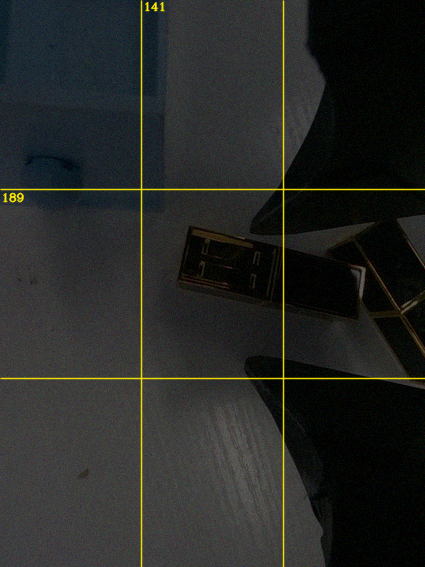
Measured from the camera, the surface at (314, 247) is 16.4cm away.
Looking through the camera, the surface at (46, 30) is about 15.8cm away.
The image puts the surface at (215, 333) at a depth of 15.3cm.
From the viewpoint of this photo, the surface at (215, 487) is 14.5cm away.
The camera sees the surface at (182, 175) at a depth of 16.1cm.
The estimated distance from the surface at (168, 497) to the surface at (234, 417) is 4.1cm.
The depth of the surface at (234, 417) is 15.0cm.
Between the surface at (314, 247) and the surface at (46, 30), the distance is 15.6cm.
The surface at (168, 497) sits 14.3cm from the camera.
